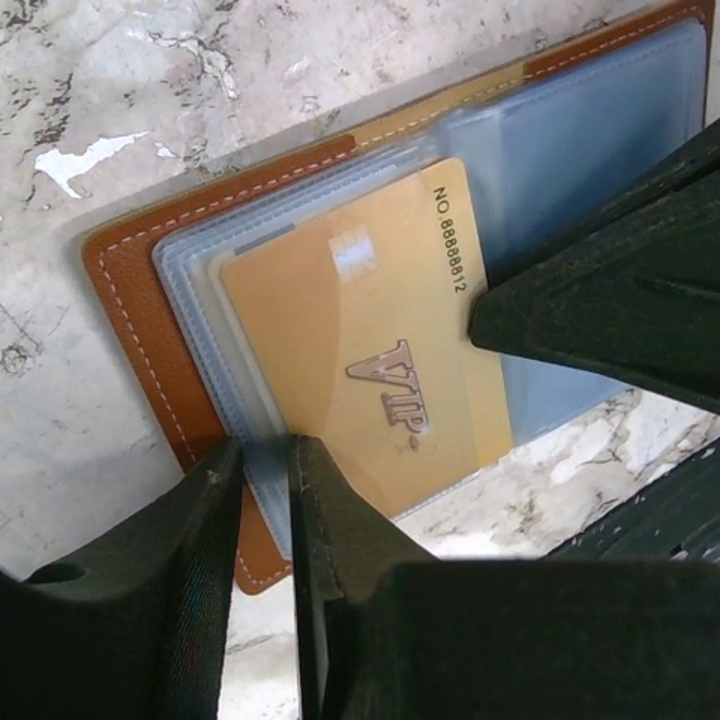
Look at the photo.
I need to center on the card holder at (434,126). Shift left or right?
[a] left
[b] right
[b]
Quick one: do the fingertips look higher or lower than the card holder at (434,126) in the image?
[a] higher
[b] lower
[b]
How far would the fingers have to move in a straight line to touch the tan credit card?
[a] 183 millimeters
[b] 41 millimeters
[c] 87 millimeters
[b]
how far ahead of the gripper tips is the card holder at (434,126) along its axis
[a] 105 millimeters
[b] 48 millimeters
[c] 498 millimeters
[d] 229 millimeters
[b]
